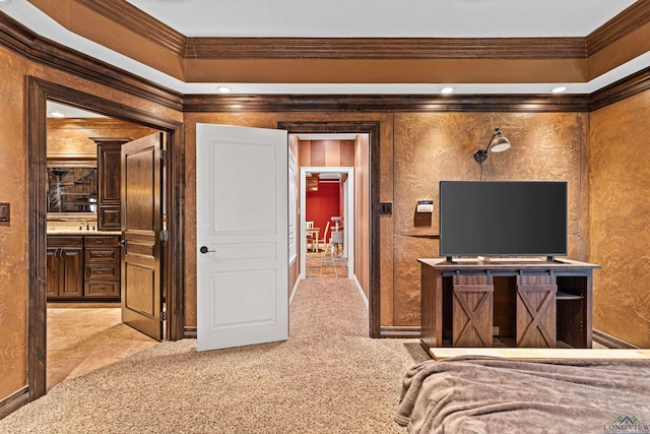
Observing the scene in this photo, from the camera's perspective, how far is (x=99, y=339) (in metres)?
3.54

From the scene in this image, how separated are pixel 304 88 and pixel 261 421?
9.12 feet

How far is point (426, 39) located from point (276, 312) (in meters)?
2.94

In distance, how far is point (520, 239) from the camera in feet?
10.1

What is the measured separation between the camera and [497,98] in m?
3.52

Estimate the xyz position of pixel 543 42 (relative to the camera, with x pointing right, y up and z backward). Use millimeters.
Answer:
(2005, 1601, -3230)

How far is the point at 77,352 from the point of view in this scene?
3240mm

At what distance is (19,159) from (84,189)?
342cm

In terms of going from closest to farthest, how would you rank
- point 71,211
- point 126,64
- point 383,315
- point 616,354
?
point 616,354 < point 126,64 < point 383,315 < point 71,211

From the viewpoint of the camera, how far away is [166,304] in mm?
3523

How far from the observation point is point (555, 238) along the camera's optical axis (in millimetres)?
3094

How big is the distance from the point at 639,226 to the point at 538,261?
0.88 m

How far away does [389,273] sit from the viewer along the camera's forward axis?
11.8ft

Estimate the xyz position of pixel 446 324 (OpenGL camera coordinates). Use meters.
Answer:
(1.13, -1.01, -3.29)

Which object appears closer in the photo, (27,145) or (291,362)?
(27,145)

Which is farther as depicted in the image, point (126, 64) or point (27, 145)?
point (126, 64)

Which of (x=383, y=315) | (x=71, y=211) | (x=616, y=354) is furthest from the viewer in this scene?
(x=71, y=211)

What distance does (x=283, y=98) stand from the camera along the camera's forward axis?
140 inches

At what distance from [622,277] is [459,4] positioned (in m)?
2.80

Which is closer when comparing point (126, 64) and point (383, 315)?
point (126, 64)

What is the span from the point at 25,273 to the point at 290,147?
351 cm

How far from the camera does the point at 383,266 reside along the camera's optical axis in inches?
142

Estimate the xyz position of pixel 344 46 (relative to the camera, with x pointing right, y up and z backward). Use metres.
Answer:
(0.18, 1.58, -3.27)
